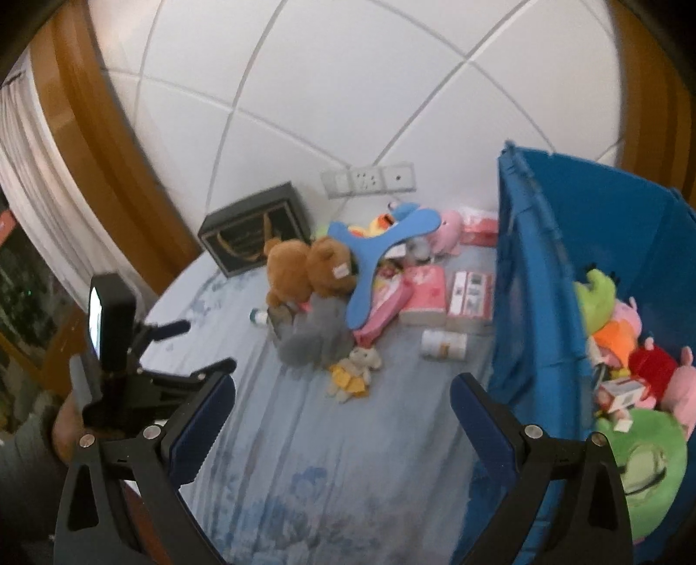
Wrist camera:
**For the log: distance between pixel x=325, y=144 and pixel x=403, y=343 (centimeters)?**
49.3cm

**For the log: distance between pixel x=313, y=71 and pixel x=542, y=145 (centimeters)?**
57.1cm

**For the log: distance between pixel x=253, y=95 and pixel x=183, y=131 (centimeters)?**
25.2cm

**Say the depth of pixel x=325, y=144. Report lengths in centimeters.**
58.3cm

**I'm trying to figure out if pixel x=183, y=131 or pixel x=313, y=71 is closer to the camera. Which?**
Pixel x=313, y=71

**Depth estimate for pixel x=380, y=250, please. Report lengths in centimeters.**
48.0cm

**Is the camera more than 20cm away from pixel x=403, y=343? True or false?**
True

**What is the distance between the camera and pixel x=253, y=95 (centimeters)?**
49.1cm

